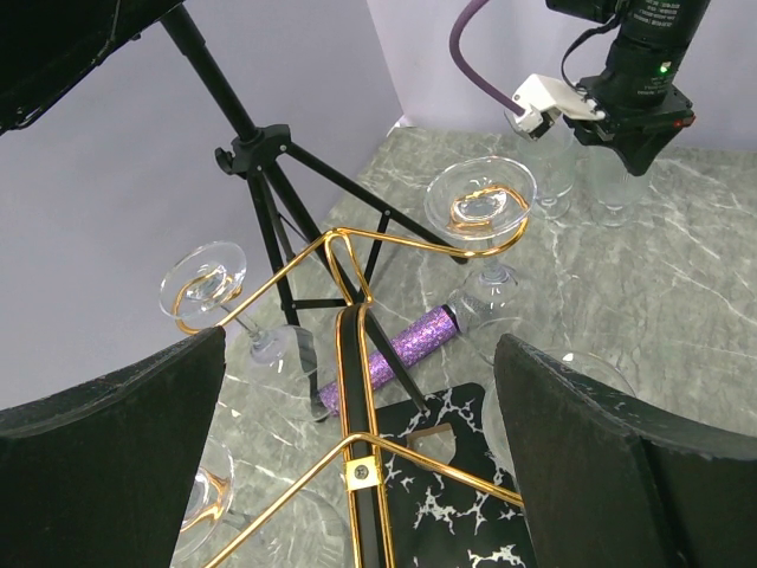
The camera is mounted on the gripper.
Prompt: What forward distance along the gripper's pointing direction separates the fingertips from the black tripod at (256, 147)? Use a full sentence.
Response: The fingertips would come level with the black tripod at (256, 147) after a forward move of 29.2 cm.

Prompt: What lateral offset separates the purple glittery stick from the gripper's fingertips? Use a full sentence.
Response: The horizontal offset in the image from the tool tip to the purple glittery stick is 7.2 cm right.

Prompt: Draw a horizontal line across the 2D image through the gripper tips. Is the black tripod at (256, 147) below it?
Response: No.

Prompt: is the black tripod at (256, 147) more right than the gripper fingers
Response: no

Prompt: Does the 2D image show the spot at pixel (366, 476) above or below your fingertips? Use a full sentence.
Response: The spot at pixel (366, 476) appears below the fingertips in the 2D image.

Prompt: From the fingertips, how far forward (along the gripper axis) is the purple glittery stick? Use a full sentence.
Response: Along where the gripper points, the separation between its tips and the purple glittery stick is 23.5 cm.

